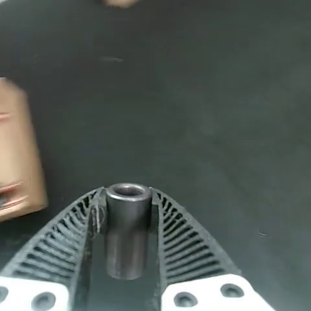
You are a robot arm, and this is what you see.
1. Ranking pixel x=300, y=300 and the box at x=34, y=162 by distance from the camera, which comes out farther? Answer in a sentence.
The box at x=34, y=162 is farther.
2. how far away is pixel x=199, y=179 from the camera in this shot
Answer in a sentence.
Its depth is about 309 millimeters.
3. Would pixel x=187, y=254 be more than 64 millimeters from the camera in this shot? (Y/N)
Y
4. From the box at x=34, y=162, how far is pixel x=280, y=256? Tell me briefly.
About 280 millimeters, straight-line.
